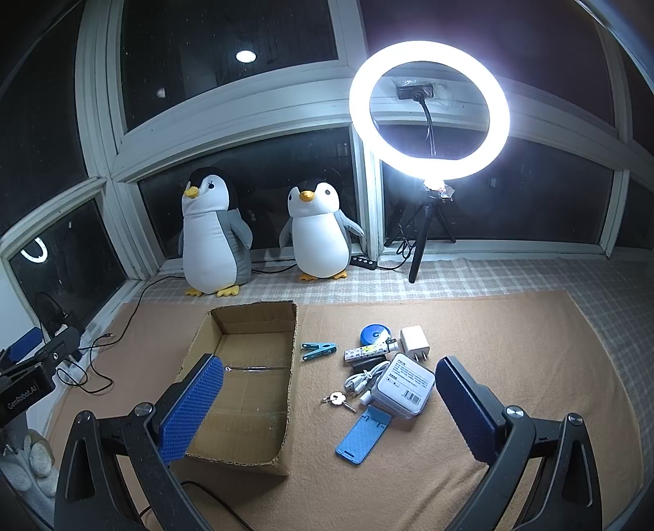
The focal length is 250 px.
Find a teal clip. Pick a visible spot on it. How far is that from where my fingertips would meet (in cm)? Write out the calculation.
Where the fingertips would meet: at (330, 353), depth ≈ 12.9 cm
Teal clip: at (318, 350), depth ≈ 38.2 cm
Ahead = object depth − fingertip depth = 38.2 − 12.9 = 25.3 cm
Right of the fingertips ≈ -1.6 cm
Down from the fingertips ≈ 6.7 cm
Straight-line distance = √(ahead² + right² + down²) = √(25.3² + (-1.6)² + 6.7²) = 26.2 cm
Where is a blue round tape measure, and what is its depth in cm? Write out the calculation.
Location: (372, 334)
Edge pixels: (359, 336), (390, 331)
Span in pixels = √((390 − 359)² + (336 − 331)²) = 31 px
True span ≈ 5.0 cm
Distance = focal length × true span / span in pixels = 250 × 5.0 / 31 = 40.3 cm
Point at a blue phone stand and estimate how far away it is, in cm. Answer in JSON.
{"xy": [362, 434], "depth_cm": 27.0}
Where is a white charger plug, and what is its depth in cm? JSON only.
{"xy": [414, 342], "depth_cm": 35.5}
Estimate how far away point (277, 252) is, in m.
0.649
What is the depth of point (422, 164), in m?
0.385
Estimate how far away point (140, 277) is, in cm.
67.1
